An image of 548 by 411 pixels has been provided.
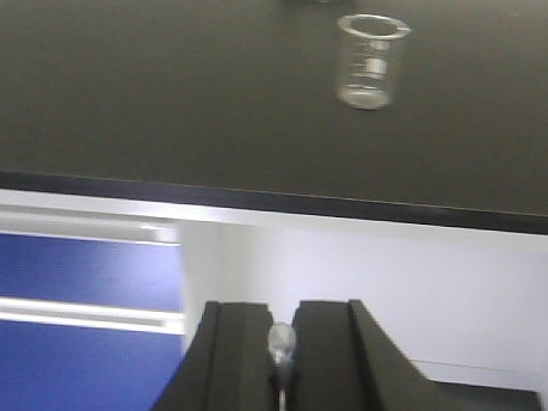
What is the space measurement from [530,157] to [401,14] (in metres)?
0.46

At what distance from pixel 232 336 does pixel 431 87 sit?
2.386ft

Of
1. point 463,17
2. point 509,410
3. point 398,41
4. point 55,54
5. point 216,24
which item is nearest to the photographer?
point 398,41

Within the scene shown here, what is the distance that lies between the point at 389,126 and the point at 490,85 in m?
0.20

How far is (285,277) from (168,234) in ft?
2.76

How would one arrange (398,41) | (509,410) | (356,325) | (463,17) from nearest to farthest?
1. (356,325)
2. (398,41)
3. (463,17)
4. (509,410)

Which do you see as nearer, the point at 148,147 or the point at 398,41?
the point at 148,147

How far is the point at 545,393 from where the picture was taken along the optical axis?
1525mm

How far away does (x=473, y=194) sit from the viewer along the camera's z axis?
591 mm

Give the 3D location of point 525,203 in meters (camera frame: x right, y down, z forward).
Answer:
(0.248, -0.002, 0.583)

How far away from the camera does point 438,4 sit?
1.08m

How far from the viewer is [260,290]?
1490 mm

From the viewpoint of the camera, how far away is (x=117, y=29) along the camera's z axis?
0.88 m

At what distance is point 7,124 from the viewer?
0.65m

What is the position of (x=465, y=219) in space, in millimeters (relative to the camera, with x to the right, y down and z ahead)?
(187, 13, 578)

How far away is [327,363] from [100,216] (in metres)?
0.58

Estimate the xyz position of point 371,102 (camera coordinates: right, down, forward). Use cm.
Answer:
(11.9, -12.5, 71.1)

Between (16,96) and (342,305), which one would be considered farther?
(16,96)

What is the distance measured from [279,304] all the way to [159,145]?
3.072 feet

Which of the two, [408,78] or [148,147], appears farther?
[408,78]

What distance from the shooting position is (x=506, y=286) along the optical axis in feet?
4.66

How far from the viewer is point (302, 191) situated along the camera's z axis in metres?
0.58

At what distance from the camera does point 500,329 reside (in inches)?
59.17
